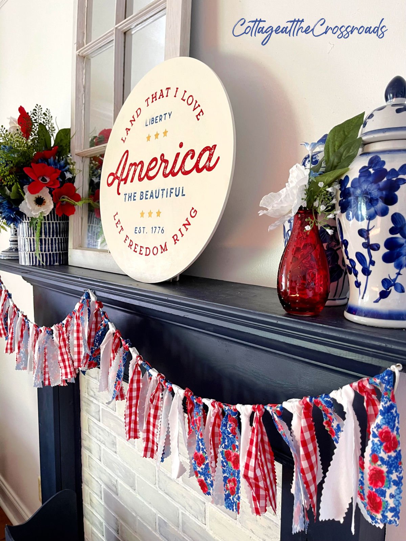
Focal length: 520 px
**In terms of distance from the camera, does the knotted fabric tie at (x=308, y=453) exceed the blue and white striped vase at (x=46, y=242)?**
no

**In terms of distance from the camera, does point (x=203, y=86) exceed the blue and white porcelain vase at (x=329, y=248)?**
yes

**In terms of distance from the camera, does point (x=41, y=243) exceed the red glass vase at (x=303, y=270)?**
yes

